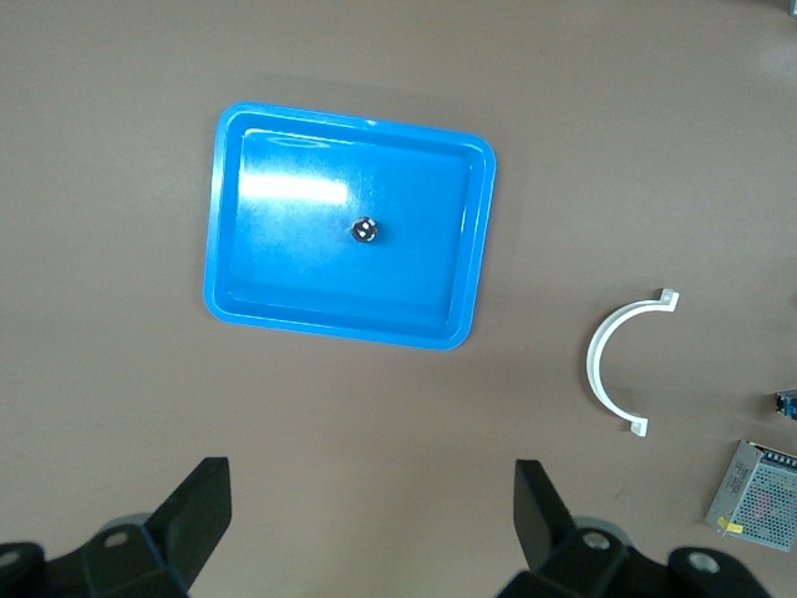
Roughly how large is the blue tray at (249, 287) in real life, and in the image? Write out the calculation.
Real size ≈ 33.4 cm
Edges: (209, 208), (484, 245)
Size in pixels = √((484 - 209)² + (245 - 208)²) = 277 px
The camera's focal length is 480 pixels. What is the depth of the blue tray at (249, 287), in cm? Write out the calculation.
Distance = focal length × real size / size in pixels = 480 × 33.4 / 277 = 57.9 cm
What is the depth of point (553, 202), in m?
0.613
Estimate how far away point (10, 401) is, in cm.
62.6
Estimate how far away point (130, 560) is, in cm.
9.7
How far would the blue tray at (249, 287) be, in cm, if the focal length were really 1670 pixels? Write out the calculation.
Distance = focal length × real size / size in pixels = 1670 × 33.4 / 277 = 201.4 cm
